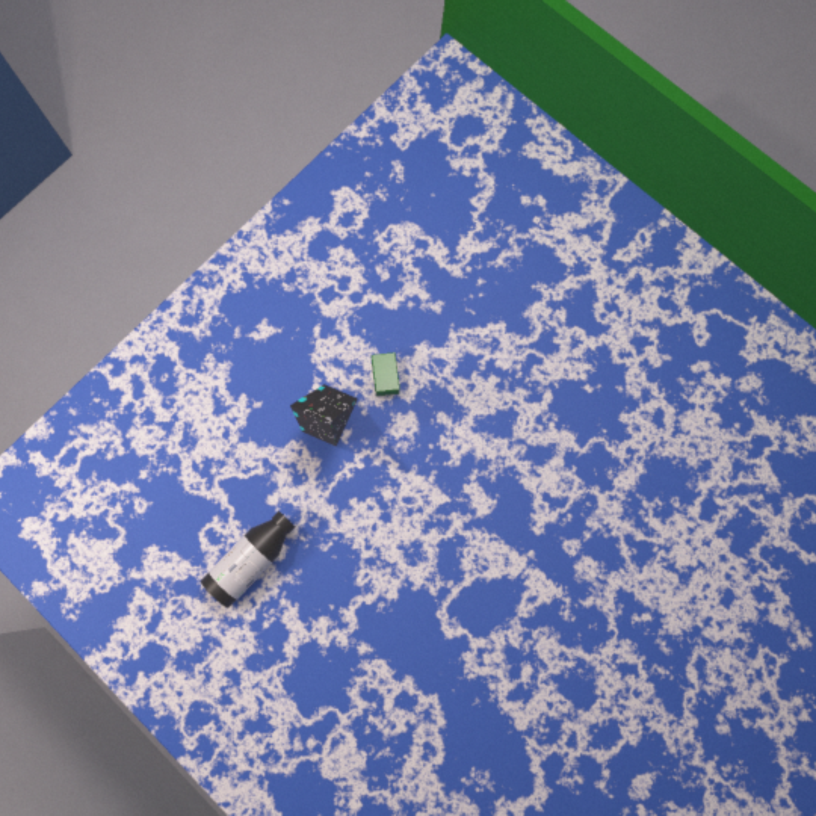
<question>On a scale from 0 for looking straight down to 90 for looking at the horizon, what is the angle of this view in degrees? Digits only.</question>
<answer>13</answer>
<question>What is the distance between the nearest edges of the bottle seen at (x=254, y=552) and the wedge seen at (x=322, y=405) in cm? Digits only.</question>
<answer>10</answer>
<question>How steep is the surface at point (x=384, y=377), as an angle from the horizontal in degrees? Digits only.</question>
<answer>0</answer>
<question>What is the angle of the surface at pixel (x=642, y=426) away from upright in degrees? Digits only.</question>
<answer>90</answer>
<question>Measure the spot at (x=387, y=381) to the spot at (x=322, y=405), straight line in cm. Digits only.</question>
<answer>12</answer>
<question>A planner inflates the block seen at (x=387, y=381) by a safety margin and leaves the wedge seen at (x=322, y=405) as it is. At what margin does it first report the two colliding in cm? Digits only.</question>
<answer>2</answer>
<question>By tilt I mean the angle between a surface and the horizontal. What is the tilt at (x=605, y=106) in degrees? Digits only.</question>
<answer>90</answer>
